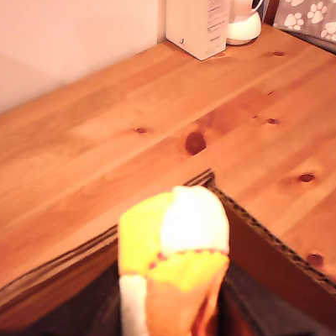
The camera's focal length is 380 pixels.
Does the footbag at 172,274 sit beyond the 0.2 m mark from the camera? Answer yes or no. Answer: no
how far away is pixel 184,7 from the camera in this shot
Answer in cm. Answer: That's 56.6 cm.
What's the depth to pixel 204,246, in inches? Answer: About 3.4 in.
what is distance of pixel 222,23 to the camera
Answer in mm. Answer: Around 572 mm.
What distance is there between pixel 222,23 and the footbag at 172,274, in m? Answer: About 0.549 m, straight-line.
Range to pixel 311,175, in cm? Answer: Somewhere near 44.1 cm.
